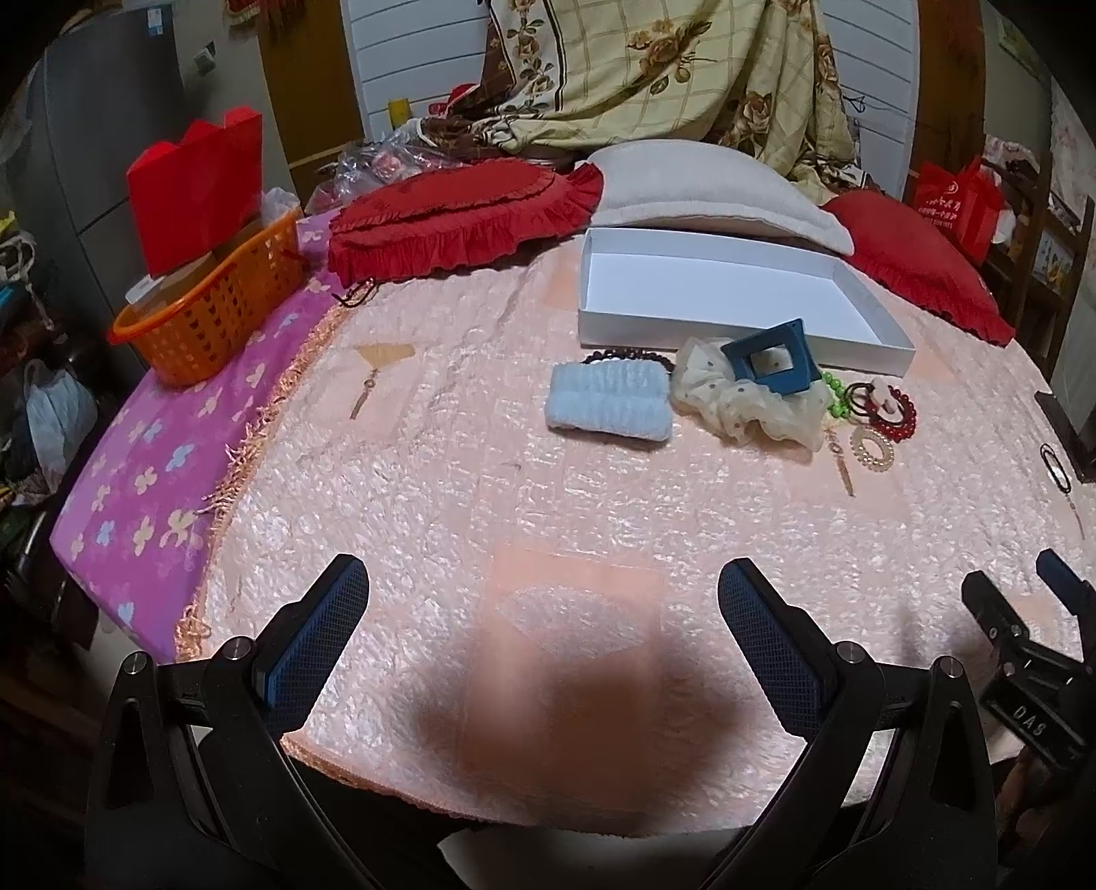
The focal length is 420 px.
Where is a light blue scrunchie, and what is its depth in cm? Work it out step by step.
Pixel: (610, 408)
Opposite edges: (549, 388), (668, 400)
Size in pixels = sqrt((668 - 549)^2 + (400 - 388)^2) = 120 px
Actual size ≈ 7.8 cm
Depth = focal length * actual size / size in pixels = 420 * 7.8 / 120 = 27.3 cm
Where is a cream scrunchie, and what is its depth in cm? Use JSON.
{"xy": [747, 404], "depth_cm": 24.6}
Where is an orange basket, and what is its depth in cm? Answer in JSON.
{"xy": [213, 312], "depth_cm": 36.7}
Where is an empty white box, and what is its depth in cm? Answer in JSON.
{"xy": [733, 291], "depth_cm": 39.8}
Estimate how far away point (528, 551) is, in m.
0.234
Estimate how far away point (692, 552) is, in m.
0.223
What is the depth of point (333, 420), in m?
0.319
